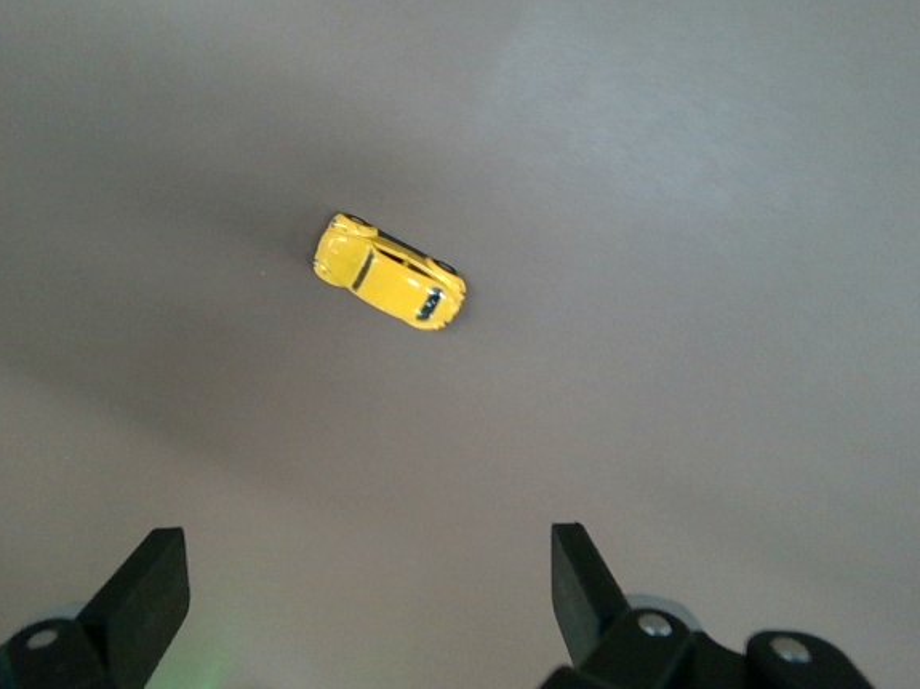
Input: width of the yellow beetle car? (Unit: cm)
Output: 4.6 centimetres.
Input: How far does the camera sit from the yellow beetle car? (Unit: cm)
Output: 39.9 centimetres.
Input: Give the true size of the yellow beetle car along its longest axis. (Unit: cm)
Output: 10.3 centimetres.
